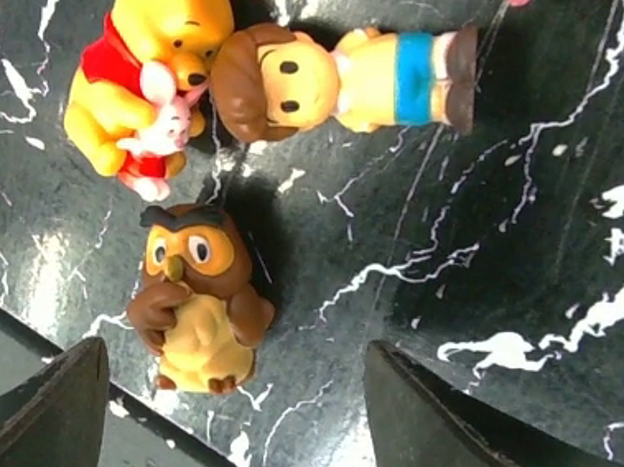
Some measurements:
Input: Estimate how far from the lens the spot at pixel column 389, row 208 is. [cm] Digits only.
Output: 14.8
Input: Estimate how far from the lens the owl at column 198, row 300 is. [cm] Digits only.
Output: 14.5
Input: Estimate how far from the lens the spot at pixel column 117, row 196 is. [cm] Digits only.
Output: 17.3
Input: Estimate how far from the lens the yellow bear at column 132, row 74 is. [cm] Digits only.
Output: 13.1
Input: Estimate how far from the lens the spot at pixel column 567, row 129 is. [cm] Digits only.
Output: 13.0
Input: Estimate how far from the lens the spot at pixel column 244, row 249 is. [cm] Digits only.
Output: 15.3
